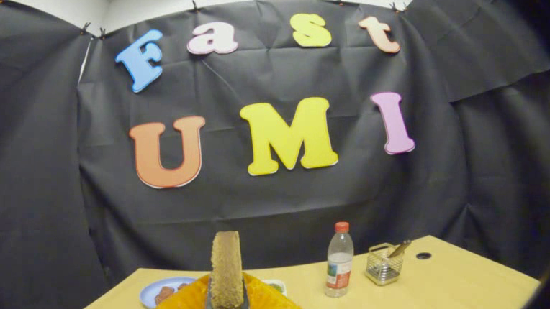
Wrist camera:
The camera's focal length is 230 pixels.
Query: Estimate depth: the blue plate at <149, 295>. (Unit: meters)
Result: 0.457 m
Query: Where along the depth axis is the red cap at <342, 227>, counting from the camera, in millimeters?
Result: 499 mm
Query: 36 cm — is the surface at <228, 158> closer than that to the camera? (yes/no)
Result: No
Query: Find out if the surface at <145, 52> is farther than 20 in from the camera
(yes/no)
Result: Yes
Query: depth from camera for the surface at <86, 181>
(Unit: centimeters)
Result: 71.6 cm
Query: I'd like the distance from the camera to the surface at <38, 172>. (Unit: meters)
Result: 0.494 m
